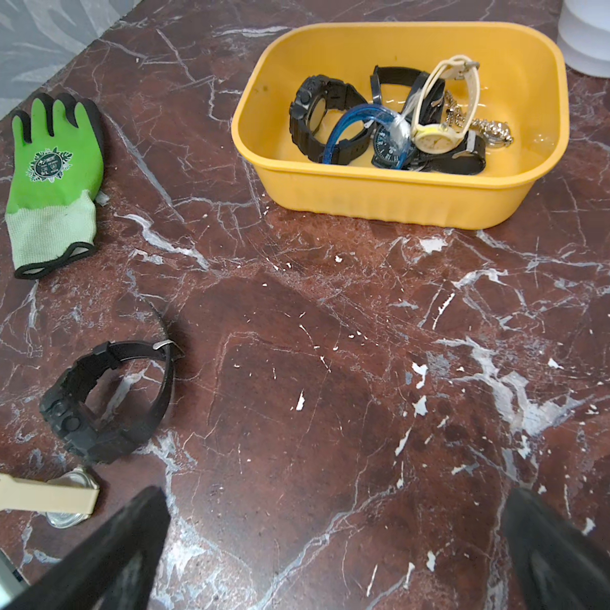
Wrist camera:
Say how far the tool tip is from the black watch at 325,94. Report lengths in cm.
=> approx 32.1 cm
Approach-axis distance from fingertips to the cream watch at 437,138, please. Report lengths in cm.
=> That'd be 23.9 cm.
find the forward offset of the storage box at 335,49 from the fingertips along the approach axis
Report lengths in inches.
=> Roughly 13.0 in.
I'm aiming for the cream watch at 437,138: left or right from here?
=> Right.
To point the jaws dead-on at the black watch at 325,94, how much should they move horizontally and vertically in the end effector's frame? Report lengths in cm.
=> It's 1.0 cm left and 11.0 cm up.
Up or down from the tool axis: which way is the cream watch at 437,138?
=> Move up.
